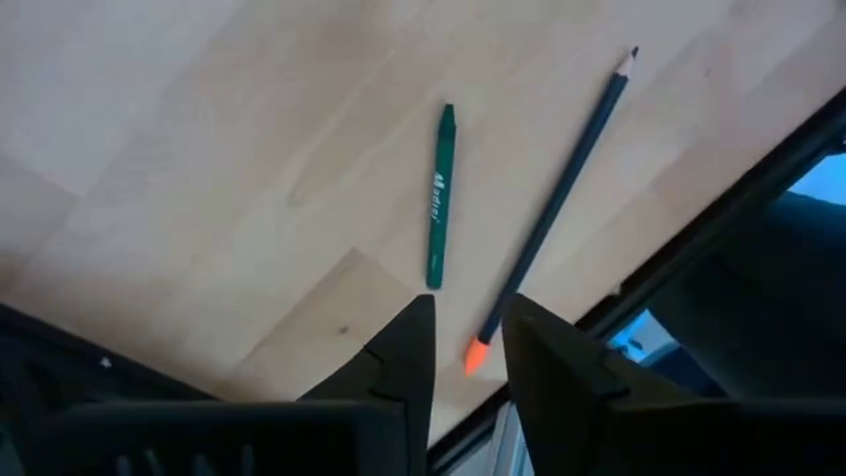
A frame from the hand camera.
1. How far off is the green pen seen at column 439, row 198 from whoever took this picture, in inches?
7.7 inches
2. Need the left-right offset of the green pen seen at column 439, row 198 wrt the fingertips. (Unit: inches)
left: 0.2 inches
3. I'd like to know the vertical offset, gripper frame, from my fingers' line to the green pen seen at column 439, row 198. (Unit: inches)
up: 0.3 inches
